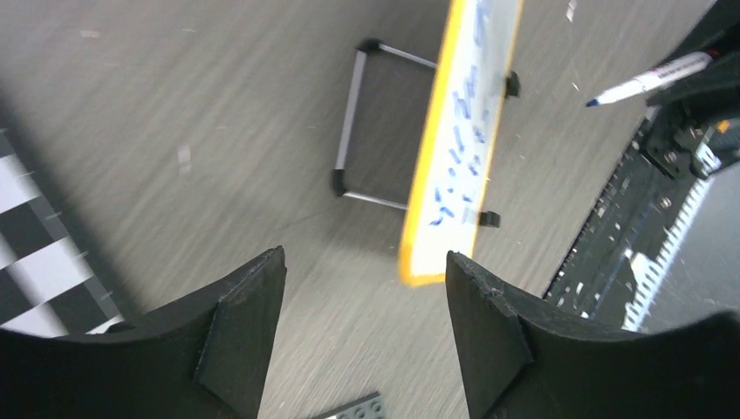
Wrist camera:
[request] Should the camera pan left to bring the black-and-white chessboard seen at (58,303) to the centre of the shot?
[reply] Yes.
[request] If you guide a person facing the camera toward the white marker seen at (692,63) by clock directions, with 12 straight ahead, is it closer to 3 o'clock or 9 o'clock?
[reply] 9 o'clock.
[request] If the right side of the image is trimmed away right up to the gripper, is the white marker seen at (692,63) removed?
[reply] Yes.
